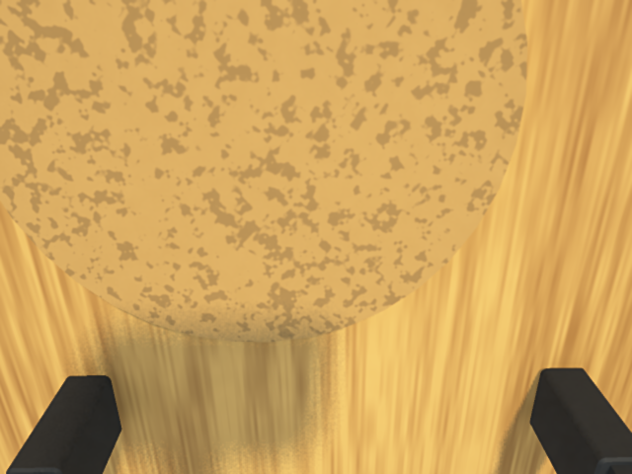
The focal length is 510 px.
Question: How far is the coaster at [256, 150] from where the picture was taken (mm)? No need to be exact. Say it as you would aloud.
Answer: eighty-seven millimetres

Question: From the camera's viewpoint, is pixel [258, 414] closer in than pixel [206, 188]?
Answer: nope

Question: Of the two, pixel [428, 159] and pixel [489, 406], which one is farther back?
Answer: pixel [489, 406]

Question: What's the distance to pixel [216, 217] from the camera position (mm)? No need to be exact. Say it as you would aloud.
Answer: ninety-three millimetres

